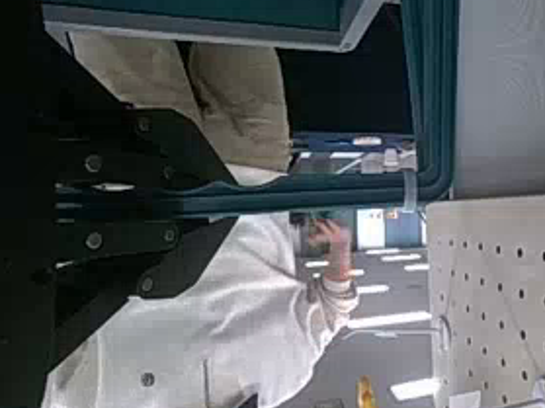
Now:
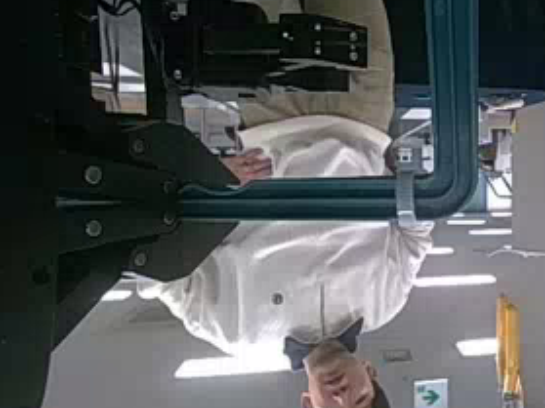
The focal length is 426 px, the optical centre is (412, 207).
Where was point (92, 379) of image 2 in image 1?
out of view
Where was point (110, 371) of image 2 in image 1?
out of view
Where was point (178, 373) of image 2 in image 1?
out of view
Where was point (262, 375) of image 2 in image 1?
out of view
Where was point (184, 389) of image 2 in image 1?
out of view
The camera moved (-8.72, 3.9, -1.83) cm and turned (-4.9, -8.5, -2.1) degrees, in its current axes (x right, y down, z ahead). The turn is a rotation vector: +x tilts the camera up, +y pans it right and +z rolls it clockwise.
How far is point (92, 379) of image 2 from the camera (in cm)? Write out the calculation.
Same point in image 1: out of view, so can't triangulate
Depth ~ 287.4 cm
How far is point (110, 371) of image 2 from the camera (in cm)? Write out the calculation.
Same point in image 1: out of view, so can't triangulate
Depth ~ 291.8 cm
